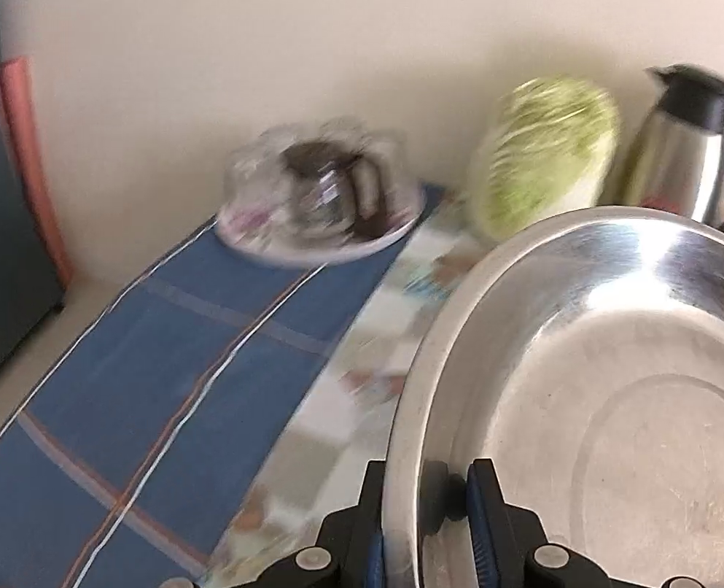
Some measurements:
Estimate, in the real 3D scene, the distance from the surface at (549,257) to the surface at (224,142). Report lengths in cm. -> Looks like 75.1 cm.
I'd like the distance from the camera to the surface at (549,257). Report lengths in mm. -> It's about 146 mm away.
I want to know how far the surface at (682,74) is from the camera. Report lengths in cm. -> 33.5 cm or so.
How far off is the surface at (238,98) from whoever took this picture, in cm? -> I'd say 70.6 cm.
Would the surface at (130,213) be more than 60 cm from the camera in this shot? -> Yes
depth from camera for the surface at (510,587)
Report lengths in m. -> The surface at (510,587) sits about 0.062 m away.
